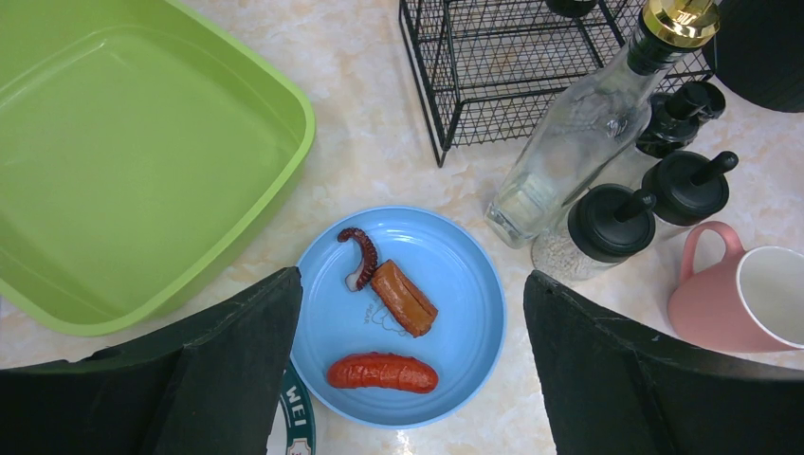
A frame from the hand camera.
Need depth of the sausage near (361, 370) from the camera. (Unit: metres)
0.344
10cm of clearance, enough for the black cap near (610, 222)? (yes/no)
Yes
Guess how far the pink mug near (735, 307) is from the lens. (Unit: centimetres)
31.8
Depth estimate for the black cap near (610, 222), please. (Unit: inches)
12.5
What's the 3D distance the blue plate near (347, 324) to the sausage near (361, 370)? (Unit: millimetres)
49
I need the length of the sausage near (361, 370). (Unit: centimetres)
9.2
